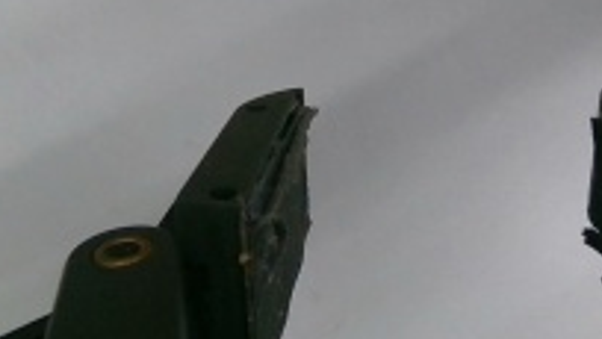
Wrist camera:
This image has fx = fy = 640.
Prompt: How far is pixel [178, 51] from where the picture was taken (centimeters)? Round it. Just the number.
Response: 20

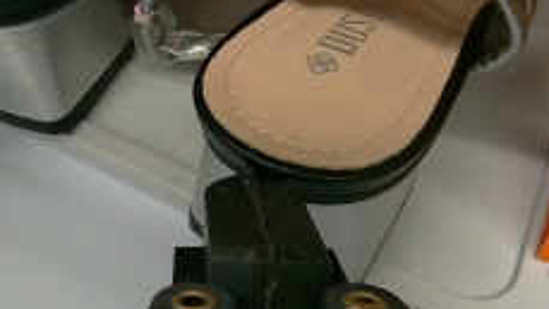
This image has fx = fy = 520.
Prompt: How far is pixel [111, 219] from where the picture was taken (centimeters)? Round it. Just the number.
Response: 17

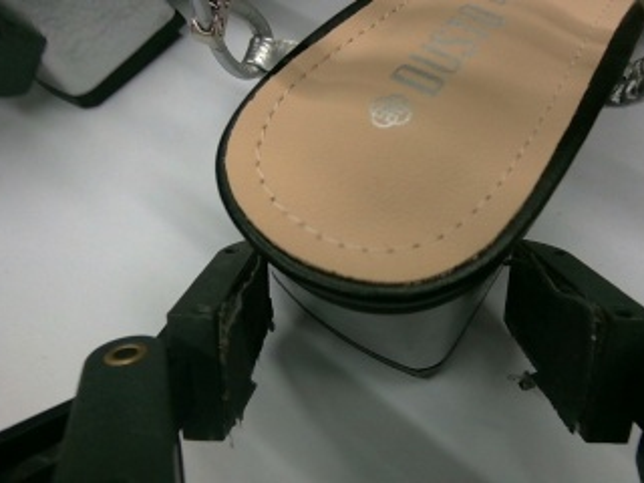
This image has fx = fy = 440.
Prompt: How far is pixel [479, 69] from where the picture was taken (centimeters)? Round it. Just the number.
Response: 8

